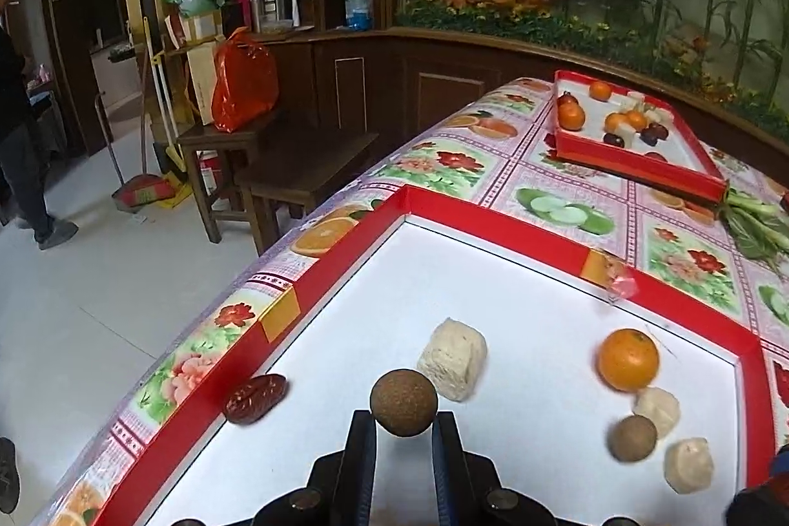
To tow the small round brown fruit at [631, 441] over to the brown ball at [405, 402], which way should the robot drag it, left or right? left
A person faces the camera. To push the dark date at [254, 397] toward the small round brown fruit at [631, 441], which way should they slide it, their right or left? left
